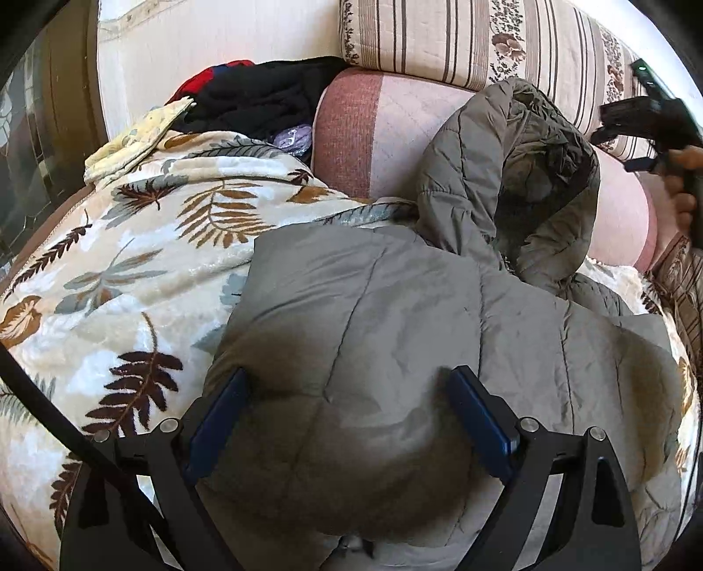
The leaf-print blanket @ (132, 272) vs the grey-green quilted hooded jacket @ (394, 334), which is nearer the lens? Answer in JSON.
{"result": "grey-green quilted hooded jacket"}
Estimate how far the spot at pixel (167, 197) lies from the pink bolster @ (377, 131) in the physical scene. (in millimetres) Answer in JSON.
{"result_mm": 320}
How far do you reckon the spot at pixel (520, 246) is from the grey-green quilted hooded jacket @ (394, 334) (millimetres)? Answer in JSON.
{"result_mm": 234}
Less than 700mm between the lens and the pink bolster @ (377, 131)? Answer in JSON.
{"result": true}
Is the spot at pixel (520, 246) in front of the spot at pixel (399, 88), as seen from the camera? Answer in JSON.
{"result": true}
